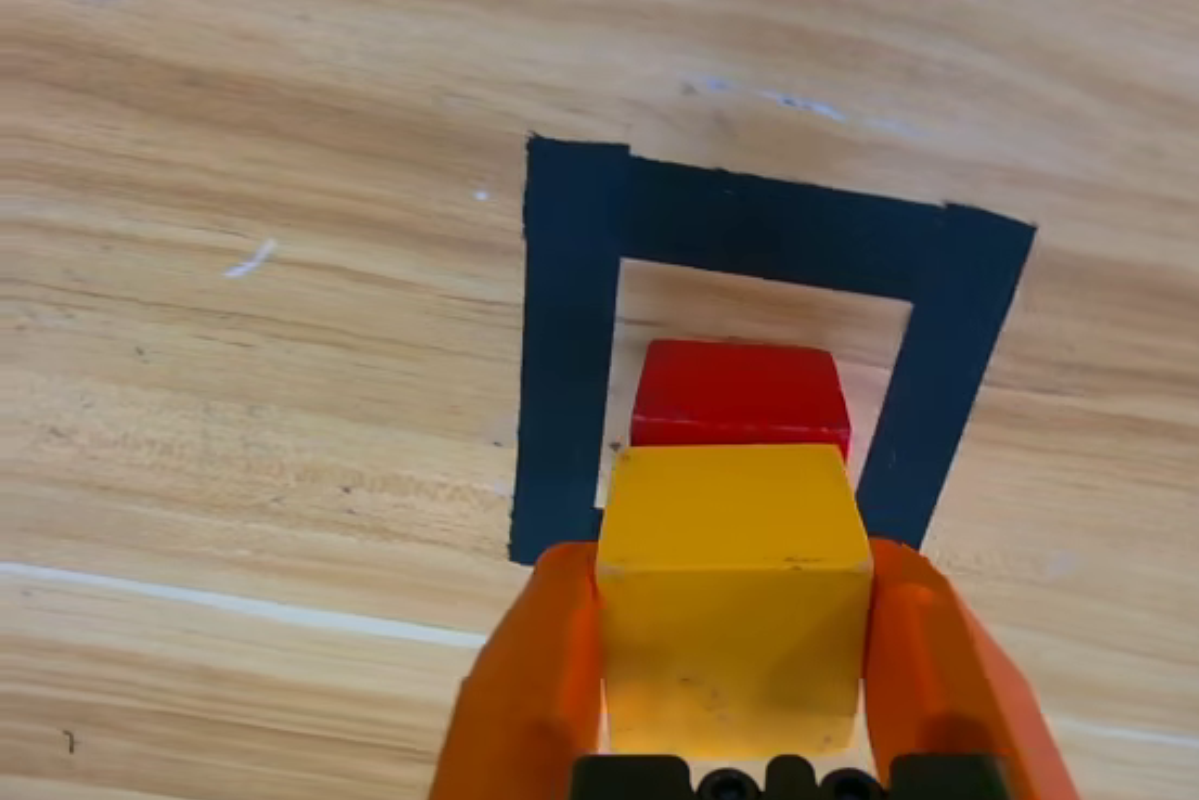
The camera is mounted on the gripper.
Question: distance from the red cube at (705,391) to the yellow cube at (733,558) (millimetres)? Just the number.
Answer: 50

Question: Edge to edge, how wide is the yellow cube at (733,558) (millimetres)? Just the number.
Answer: 40

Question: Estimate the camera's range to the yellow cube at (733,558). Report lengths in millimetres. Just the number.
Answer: 127

